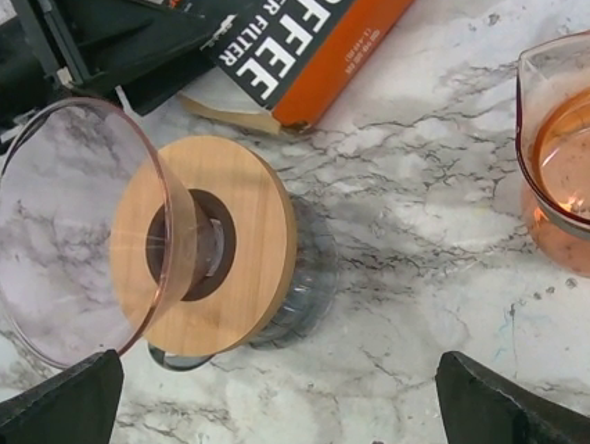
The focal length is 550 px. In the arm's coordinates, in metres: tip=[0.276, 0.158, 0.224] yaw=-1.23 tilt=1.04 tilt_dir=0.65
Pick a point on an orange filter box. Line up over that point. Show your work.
Orange filter box: pixel (304, 20)
Spot straight below the gripper: (449, 351)
Error right in the image ≈ -0.066 m
Error up in the image ≈ 0.203 m
Image right, in the arm's axes = (cos(yaw), sin(yaw)) = (cos(-1.23), sin(-1.23)) = (0.334, -0.942)
Image up, in the arm's axes = (-sin(yaw), cos(yaw)) = (0.942, 0.334)
Move = error right × image right + error up × image up = -0.066 × (0.334, -0.942) + 0.203 × (0.942, 0.334) = (0.169, 0.130) m
Target = tip + move = (0.276, 0.158) + (0.169, 0.130) = (0.445, 0.288) m
Distance to move = √(0.169² + 0.130²) = 0.213 m
Lined up before the move (within 0.02 m)? 0.213 ≥ 0.02, so no
